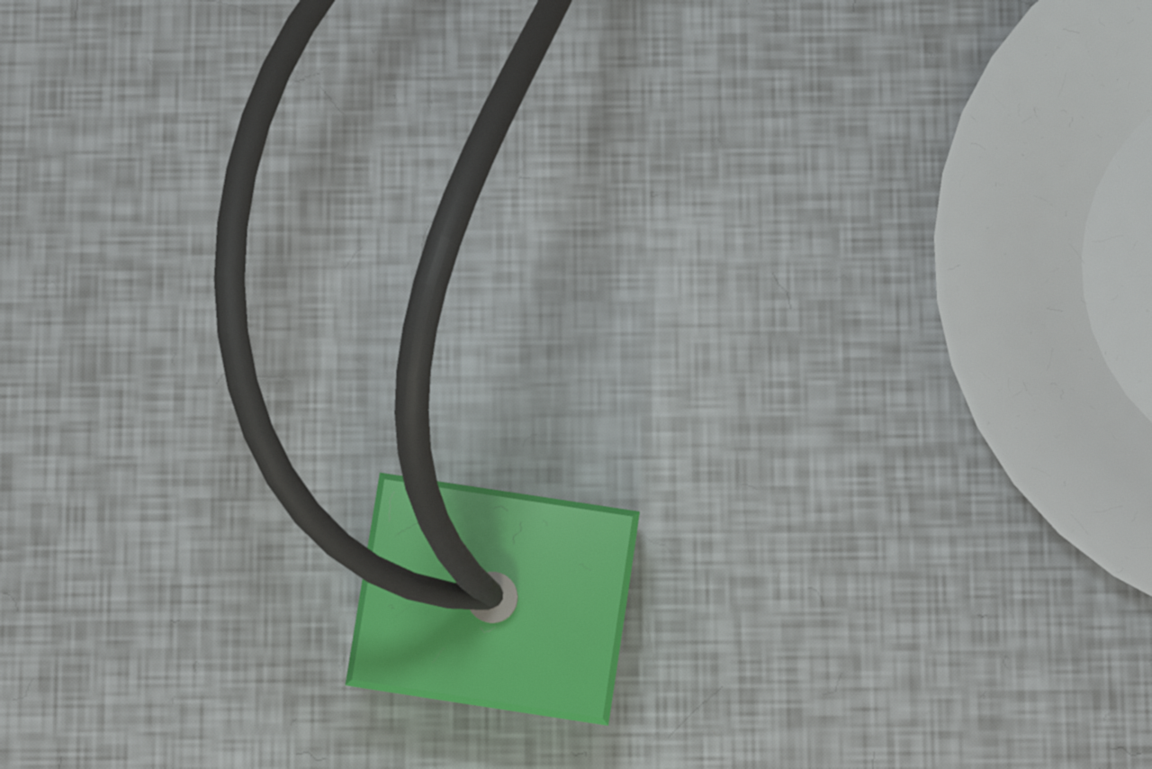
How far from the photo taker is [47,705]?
717 millimetres

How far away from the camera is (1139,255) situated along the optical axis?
28.66 inches

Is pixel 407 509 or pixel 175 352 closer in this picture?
pixel 407 509

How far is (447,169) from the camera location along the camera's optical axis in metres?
0.738

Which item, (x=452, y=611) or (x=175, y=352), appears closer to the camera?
(x=452, y=611)

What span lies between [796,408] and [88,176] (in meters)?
0.242

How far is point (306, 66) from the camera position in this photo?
2.438 feet

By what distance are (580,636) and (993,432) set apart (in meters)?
0.146

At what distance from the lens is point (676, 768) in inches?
28.03

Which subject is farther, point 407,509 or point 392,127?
point 392,127

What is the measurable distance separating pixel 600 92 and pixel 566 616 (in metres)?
0.182

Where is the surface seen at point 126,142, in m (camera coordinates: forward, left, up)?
(0.740, 0.147, 0.079)

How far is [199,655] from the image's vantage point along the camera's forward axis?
718mm

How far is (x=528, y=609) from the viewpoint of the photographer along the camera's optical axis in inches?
26.06

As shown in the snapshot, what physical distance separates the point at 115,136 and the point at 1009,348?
0.297m

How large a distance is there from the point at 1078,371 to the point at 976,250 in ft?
0.168

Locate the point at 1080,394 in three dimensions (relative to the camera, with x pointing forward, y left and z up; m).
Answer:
(0.717, -0.160, -0.003)

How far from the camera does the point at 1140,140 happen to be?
73.3cm

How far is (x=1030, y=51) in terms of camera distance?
719mm

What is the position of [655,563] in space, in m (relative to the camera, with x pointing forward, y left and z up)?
(0.721, -0.025, -0.057)

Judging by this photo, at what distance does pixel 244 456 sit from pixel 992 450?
23.9cm
